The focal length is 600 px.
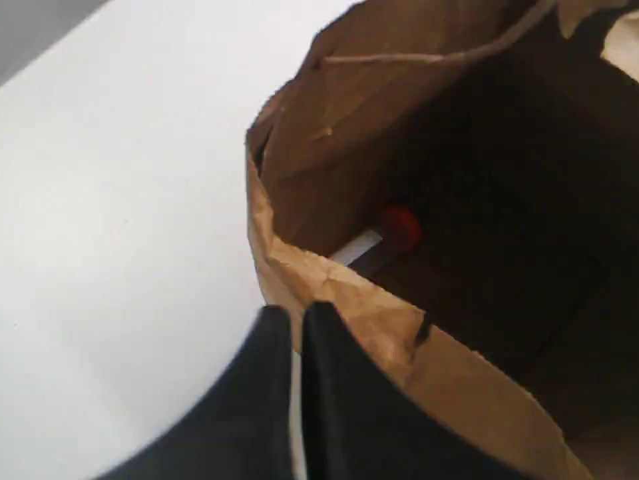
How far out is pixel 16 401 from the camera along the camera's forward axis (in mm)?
443

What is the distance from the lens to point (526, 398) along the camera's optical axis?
194 mm

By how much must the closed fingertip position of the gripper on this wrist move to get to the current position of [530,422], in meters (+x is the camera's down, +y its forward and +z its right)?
(0.034, 0.072, 0.071)

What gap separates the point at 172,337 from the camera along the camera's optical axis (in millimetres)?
456

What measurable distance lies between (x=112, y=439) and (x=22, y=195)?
0.689 feet

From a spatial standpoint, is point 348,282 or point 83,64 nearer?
point 348,282

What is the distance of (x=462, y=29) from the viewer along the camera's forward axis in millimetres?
281

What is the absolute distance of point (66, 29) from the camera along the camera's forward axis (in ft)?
1.793

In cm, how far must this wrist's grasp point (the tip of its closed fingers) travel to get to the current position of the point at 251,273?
34.9

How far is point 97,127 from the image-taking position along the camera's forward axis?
1.646ft

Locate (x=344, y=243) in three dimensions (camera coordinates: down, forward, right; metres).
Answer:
(0.002, 0.450, 0.019)

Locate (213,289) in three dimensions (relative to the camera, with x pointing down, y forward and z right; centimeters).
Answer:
(3.8, 46.6, -8.3)

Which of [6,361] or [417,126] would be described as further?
[6,361]

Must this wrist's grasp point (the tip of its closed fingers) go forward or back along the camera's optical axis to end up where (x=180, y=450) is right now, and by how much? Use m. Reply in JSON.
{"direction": "back", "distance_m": 0.055}

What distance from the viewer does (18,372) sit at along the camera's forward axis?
44.8 centimetres

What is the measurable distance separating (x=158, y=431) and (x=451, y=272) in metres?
0.245

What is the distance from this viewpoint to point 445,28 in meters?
0.272

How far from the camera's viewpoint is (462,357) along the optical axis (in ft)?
0.654

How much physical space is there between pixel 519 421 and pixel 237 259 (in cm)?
30.5

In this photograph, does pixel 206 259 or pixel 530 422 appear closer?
pixel 530 422

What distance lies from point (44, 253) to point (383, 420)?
0.457 m

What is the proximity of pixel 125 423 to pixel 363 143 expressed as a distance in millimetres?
275

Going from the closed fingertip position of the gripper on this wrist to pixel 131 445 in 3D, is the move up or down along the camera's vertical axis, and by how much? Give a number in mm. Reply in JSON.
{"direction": "down", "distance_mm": 125}

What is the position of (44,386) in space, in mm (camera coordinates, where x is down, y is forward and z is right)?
(109, 446, -205)

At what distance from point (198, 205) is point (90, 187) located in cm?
9.3

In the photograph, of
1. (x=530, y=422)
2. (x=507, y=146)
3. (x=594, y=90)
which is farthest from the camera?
(x=507, y=146)

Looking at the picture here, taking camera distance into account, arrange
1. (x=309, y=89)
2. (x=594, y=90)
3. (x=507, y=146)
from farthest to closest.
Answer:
(x=507, y=146) → (x=594, y=90) → (x=309, y=89)
